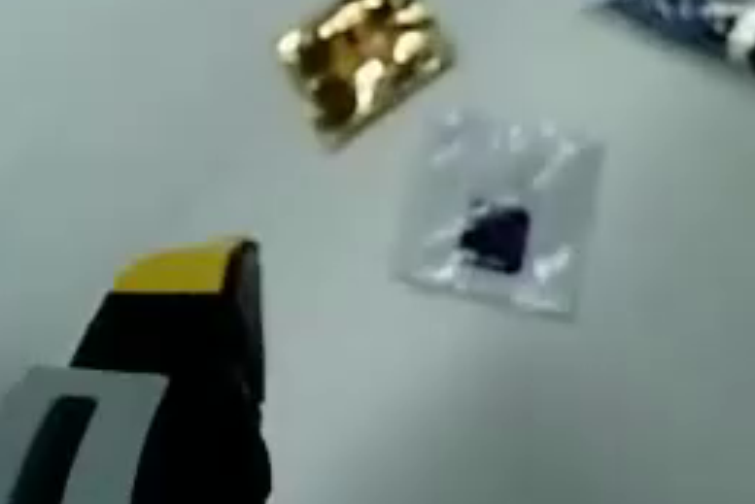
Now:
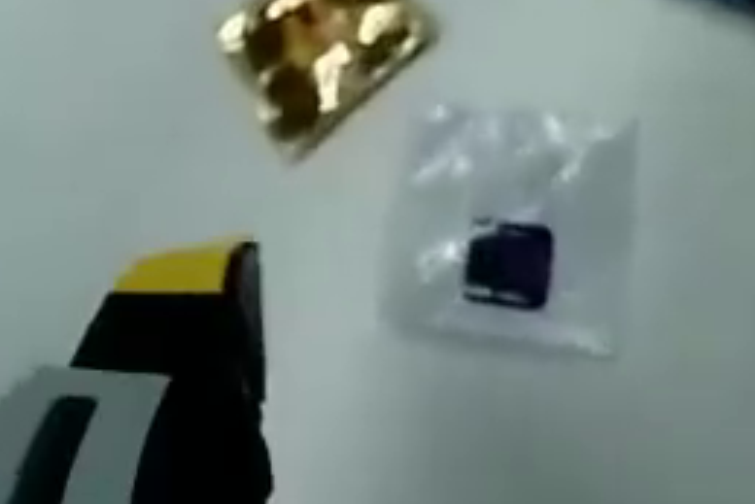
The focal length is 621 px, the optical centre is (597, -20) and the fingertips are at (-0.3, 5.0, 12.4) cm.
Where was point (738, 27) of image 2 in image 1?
[703, 69]
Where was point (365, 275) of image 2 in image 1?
[381, 241]
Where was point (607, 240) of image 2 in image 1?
[574, 224]
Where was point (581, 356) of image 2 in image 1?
[550, 315]
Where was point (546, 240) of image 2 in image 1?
[525, 220]
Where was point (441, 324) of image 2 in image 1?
[438, 280]
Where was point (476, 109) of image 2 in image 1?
[483, 118]
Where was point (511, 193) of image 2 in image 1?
[503, 186]
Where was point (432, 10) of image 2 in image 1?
[454, 38]
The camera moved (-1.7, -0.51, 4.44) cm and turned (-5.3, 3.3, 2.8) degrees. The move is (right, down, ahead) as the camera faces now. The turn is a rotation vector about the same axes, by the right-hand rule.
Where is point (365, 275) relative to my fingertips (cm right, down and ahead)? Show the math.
In image 1: (381, 241)
Lens distortion: large, but it mostly cancels out here
Without the rotation = (381, 241) rotated by (5.3, -3.3, -2.8) degrees = (360, 191)
Shift in y = 191 - 275 = -84 px
Pixels from centre = 191 - (-20) = 211 px
Depth = (focal length * move down - pixels from centre * move ahead) / shift = (621 * (-0.51) - 211 * 4.44) / (-84) = (-316.71 - 936.84) / (-84) = -1253.55 / (-84) = 14.9 cm
Right of the camera ~ -6.4 cm
Down from the camera ~ 8.1 cm
Offset = (right, down, depth) - fingertips = (-6.4, 8.1, 14.9) - (-0.3, 5.0, 12.4) = (-6.1, 3.1, 2.5) cm
Between the fingers? no
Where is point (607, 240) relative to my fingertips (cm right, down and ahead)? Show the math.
In image 1: (574, 224)
Lens distortion: large, but it mostly cancels out here
Without the rotation = (574, 224) rotated by (5.3, -3.3, -2.8) degrees = (550, 162)
Shift in y = 162 - 240 = -78 px
Pixels from centre = 162 - (-20) = 182 px
Depth = (focal length * move down - pixels from centre * move ahead) / shift = (621 * (-0.51) - 182 * 4.44) / (-78) = (-316.71 - 808.08) / (-78) = -1124.79 / (-78) = 14.4 cm
Right of the camera ~ 0.3 cm
Down from the camera ~ 6.4 cm
Offset = (right, down, depth) - fingertips = (0.3, 6.4, 14.4) - (-0.3, 5.0, 12.4) = (0.6, 1.4, 2.0) cm
Between the fingers? no
